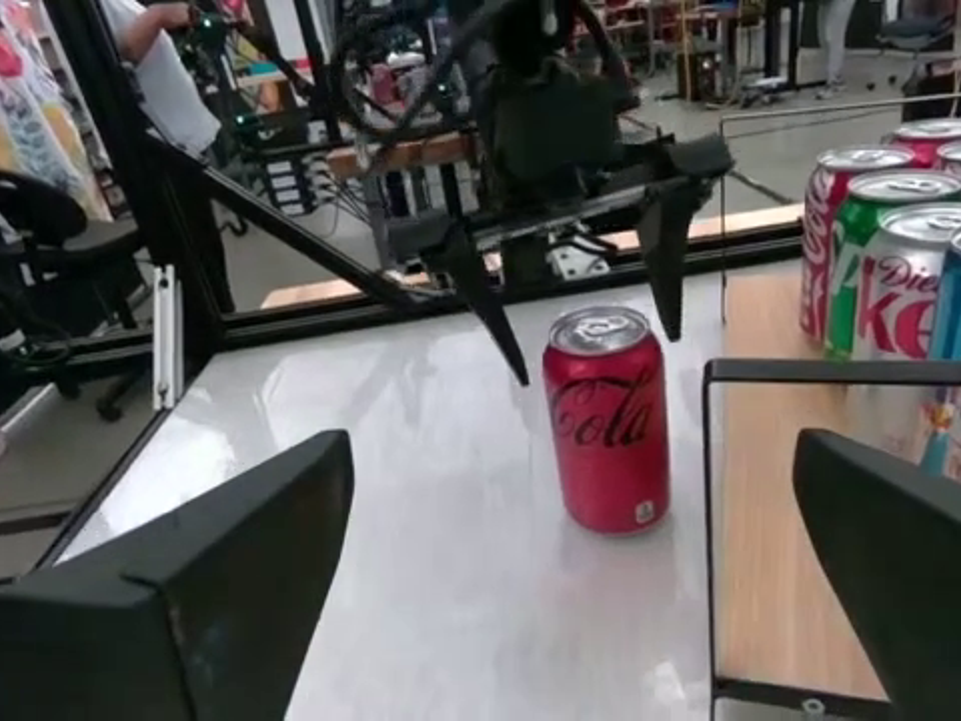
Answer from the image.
**What is the up/down distance the TCP must travel in the tool frame to align with the green can near (891, 189)?
Options: down by 2.0 cm | up by 2.0 cm**
up by 2.0 cm

**left or right of the gripper, the red can near (603, 357)?
Options: right | left**
right

**Checking alignment with the green can near (891, 189): does the arm go left or right?
Options: left | right**
right

**how far till the fingertips are even with the green can near (891, 189)
Options: 25.9 cm | 17.4 cm**
25.9 cm

**how far is the red can near (603, 357) in front of gripper along the direction its pointing
Options: 21.1 cm | 30.1 cm**
21.1 cm

